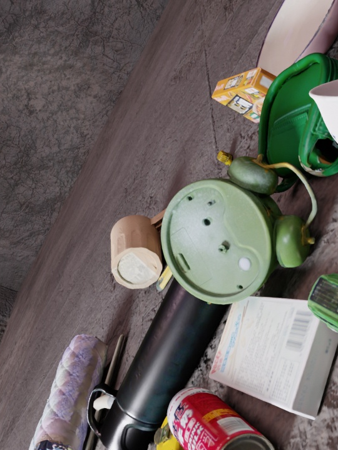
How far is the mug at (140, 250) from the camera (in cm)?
93.4
